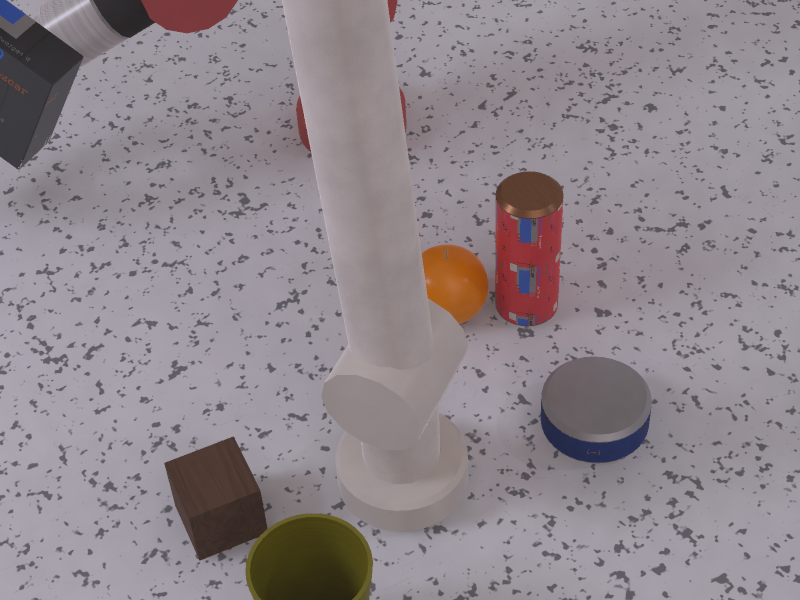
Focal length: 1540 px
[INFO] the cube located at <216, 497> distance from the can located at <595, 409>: 0.3 m
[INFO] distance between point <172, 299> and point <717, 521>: 0.5 m
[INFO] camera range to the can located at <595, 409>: 1.2 m
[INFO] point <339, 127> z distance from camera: 0.9 m
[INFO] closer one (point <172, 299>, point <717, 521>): point <717, 521>
